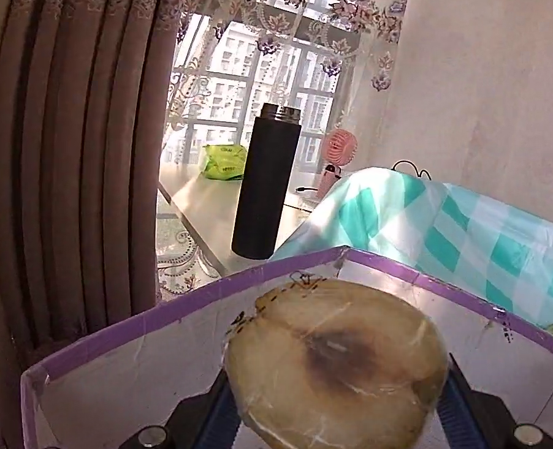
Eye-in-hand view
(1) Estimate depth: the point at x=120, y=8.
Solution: 56.8cm or so.
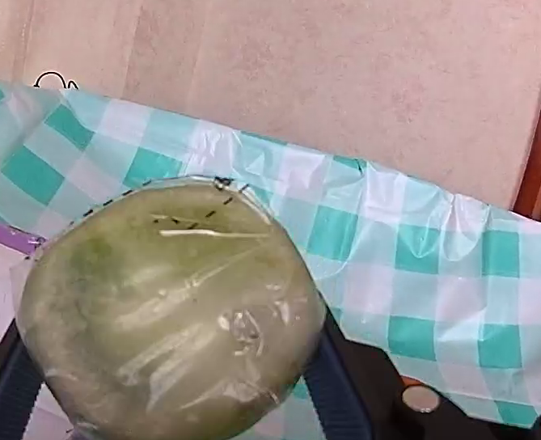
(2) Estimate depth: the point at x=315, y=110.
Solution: 105.0cm or so.
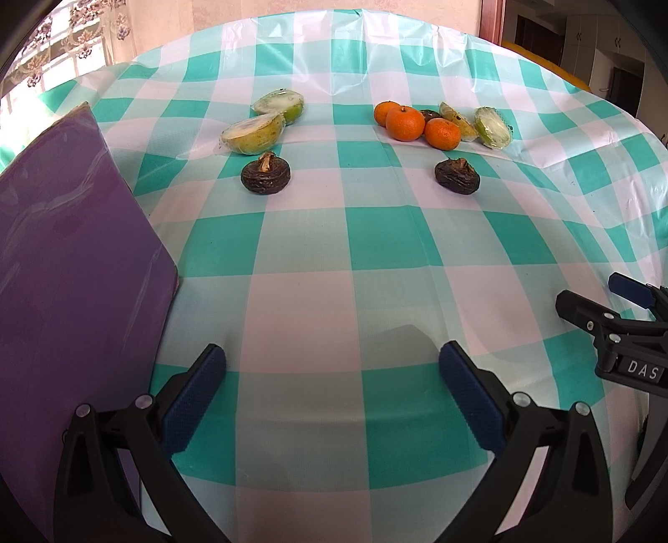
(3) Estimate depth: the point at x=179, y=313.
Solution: 12.8cm or so.
